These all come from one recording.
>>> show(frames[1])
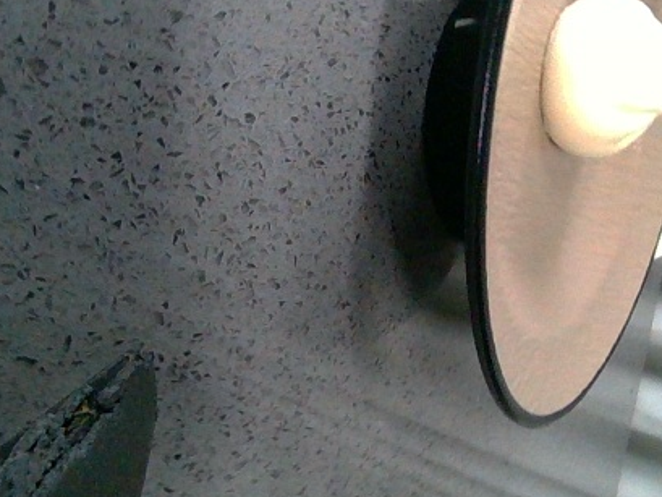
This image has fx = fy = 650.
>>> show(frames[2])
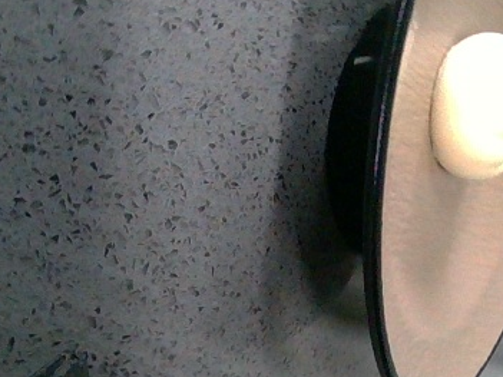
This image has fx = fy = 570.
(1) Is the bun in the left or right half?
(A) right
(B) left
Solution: A
